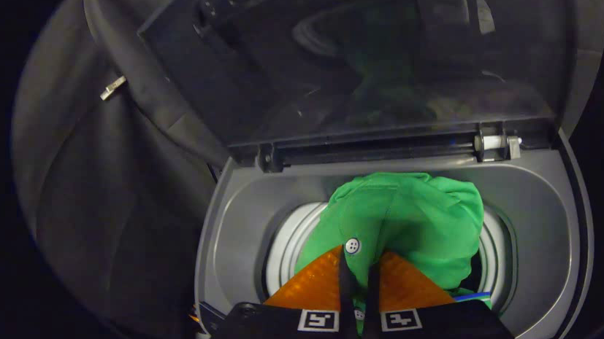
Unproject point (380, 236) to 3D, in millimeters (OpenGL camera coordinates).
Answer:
(41, -44, -124)

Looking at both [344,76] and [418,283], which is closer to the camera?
[418,283]

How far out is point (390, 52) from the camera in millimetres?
133

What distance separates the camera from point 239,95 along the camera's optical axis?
0.670ft

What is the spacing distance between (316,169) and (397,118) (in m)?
0.090

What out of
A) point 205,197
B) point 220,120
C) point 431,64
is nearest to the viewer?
point 431,64

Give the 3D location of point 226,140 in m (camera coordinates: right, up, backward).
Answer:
(-0.088, 0.036, -0.264)

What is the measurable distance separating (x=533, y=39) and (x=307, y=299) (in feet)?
0.720

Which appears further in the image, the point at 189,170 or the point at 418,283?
the point at 189,170

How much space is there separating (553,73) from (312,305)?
0.228 metres

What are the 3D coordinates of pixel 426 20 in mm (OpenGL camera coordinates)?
(70, 106, -104)

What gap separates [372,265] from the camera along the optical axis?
11.5 centimetres

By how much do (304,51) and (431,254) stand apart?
17.3 cm

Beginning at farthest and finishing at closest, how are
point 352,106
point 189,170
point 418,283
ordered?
1. point 189,170
2. point 352,106
3. point 418,283

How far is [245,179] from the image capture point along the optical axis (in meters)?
0.250

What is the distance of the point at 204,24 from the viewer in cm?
14.4

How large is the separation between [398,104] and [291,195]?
15.4 cm

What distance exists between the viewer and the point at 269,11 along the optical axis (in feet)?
0.415

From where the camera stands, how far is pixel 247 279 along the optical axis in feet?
0.776

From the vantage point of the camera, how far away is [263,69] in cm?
17.4

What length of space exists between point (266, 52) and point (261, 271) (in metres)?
0.254

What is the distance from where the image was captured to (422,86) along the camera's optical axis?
14.6 centimetres

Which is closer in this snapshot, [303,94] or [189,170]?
[303,94]
